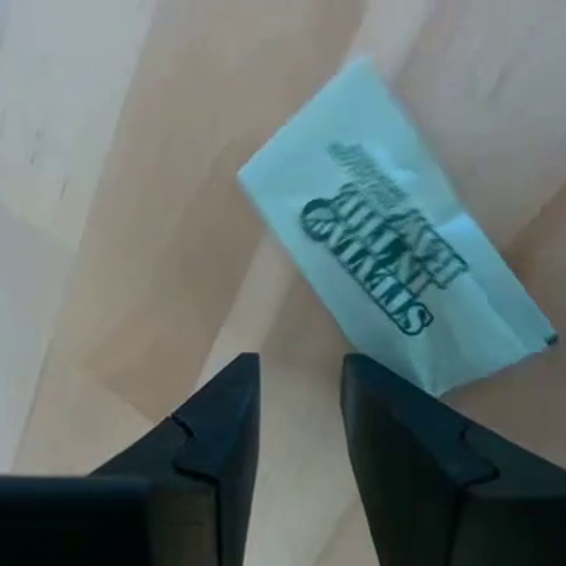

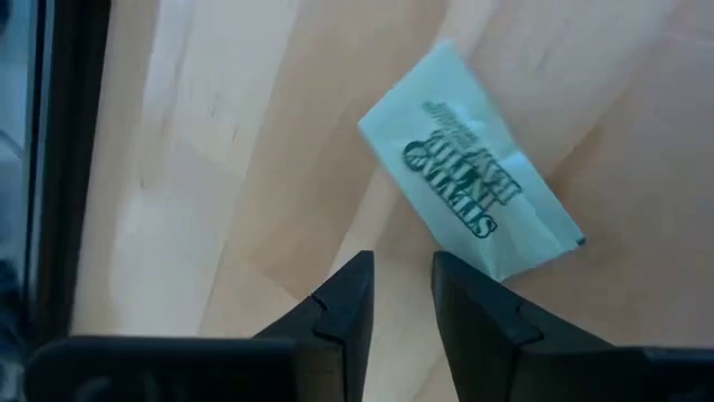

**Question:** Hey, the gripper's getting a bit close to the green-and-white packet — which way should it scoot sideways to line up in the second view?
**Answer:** Right.

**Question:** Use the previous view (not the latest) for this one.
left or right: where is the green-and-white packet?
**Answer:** Right.

